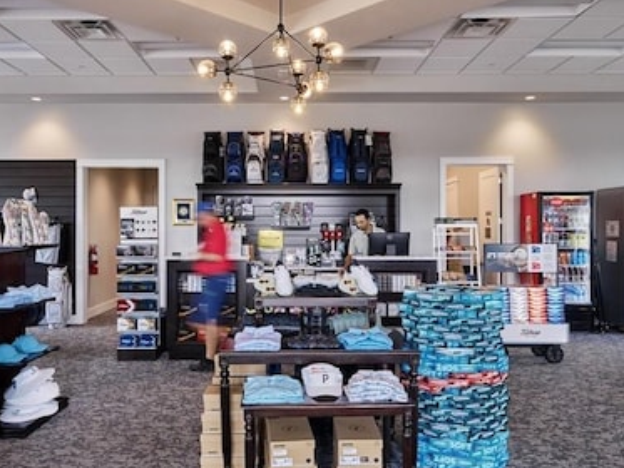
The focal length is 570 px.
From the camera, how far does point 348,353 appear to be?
315 centimetres

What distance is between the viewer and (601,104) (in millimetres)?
8901

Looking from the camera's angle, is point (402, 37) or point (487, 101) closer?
point (402, 37)

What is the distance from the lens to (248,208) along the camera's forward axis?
827cm

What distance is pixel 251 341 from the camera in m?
3.20

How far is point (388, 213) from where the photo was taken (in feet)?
27.7

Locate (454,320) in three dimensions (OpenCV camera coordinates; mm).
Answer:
(866, 526, 3573)

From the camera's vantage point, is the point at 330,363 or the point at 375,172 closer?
the point at 330,363

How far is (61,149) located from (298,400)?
703cm

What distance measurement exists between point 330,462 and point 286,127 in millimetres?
5669

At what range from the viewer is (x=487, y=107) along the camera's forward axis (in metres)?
8.77

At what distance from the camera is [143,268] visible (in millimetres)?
6366

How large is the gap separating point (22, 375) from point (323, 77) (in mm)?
3283

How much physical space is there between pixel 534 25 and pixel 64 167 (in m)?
6.66

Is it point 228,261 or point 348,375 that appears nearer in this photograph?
point 348,375

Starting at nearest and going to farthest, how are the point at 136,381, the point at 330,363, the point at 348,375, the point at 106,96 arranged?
the point at 330,363, the point at 348,375, the point at 136,381, the point at 106,96

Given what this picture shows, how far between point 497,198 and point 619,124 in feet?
6.86

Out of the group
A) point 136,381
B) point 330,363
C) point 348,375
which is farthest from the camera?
point 136,381

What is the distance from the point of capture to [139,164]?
27.8 ft

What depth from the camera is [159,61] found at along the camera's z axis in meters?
7.04

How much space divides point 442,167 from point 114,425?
19.9ft

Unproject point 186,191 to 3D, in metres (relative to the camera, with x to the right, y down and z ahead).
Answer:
(-1.91, -0.65, 8.56)

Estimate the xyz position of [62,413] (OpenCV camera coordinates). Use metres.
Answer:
(-2.03, 1.46, 4.57)
